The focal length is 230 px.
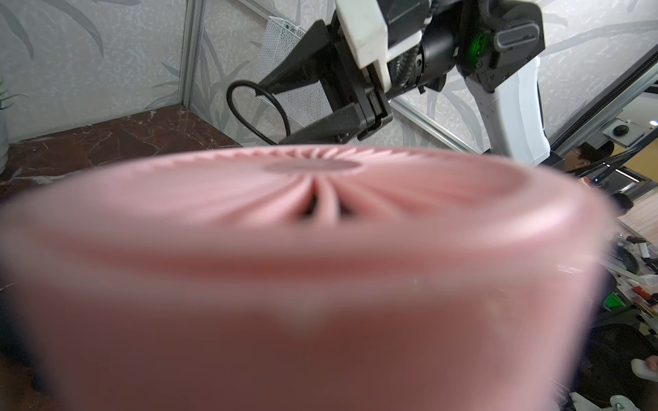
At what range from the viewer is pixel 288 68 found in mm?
202

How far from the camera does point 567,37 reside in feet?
1.680

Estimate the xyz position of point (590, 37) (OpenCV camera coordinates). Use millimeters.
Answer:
(575, -343, 503)

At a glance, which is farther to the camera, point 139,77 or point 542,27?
point 139,77

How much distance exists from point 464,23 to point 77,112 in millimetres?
790

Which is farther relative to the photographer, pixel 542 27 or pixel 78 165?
pixel 78 165

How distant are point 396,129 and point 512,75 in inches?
17.44

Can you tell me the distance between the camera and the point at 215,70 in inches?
29.49

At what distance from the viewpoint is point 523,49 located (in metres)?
0.226

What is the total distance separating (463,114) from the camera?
2.067 ft

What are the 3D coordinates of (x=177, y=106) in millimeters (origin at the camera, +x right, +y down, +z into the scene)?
(-491, -300, 753)

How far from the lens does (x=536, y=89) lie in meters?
0.275

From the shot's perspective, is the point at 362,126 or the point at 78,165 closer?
the point at 362,126

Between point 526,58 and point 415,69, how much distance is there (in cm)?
12.2

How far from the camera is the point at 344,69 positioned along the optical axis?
19.5 centimetres

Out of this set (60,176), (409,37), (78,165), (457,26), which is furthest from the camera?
(78,165)

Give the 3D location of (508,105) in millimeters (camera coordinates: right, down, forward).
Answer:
(219, -113, 280)

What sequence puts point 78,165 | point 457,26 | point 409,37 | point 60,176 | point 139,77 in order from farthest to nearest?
point 139,77 > point 78,165 > point 60,176 > point 457,26 > point 409,37

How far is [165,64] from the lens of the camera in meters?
0.687

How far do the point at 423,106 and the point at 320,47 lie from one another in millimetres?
540

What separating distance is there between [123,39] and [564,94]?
42.31 inches

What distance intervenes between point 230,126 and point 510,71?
0.812 meters

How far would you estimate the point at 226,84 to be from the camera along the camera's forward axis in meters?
0.763
